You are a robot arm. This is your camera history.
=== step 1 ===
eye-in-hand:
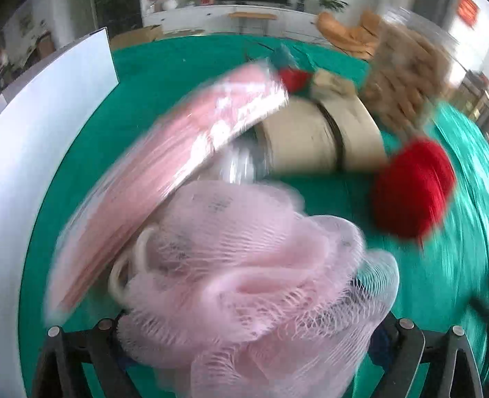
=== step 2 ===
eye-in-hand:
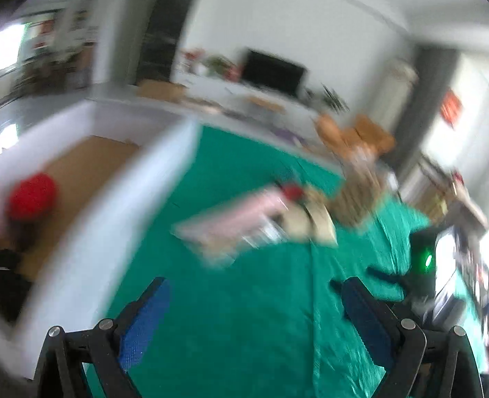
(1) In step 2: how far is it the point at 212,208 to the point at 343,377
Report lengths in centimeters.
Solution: The Euclidean distance from the point at 212,208 to the point at 343,377 measures 32.9 cm.
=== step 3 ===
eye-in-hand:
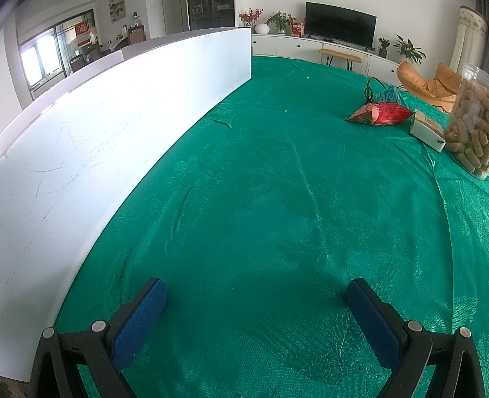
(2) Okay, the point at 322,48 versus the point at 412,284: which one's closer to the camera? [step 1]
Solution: Comparing the point at 322,48 with the point at 412,284, the nearer to the camera is the point at 412,284.
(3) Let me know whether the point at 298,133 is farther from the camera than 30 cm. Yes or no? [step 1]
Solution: No.
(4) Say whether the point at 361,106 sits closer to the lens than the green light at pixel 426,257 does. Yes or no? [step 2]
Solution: No.
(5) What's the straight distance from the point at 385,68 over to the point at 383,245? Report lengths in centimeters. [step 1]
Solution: The distance separating the point at 385,68 and the point at 383,245 is roughly 19.5 cm.
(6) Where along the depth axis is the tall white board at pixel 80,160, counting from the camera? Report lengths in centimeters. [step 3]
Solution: The tall white board at pixel 80,160 has a depth from the camera of 10.5 cm.
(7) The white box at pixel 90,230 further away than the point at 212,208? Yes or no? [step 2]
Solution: No.
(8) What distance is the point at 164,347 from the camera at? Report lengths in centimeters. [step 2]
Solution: The camera sees the point at 164,347 at a depth of 16.8 cm.
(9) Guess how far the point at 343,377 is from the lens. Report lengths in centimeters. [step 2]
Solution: The depth of the point at 343,377 is 17.4 cm.
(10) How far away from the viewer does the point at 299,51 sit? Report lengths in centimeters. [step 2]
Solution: The depth of the point at 299,51 is 225.7 cm.
